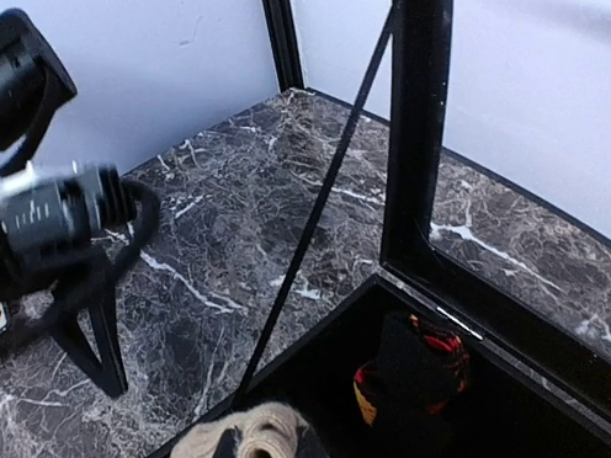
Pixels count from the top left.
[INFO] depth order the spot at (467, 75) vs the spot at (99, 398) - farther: the spot at (467, 75)
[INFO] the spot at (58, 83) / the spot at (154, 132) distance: 385 millimetres
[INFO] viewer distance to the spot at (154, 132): 554 millimetres
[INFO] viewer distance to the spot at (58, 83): 184 millimetres
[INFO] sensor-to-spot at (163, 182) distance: 474 millimetres
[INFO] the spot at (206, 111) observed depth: 594 millimetres
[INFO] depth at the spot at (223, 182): 456 millimetres
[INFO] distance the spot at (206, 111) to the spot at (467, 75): 371 millimetres
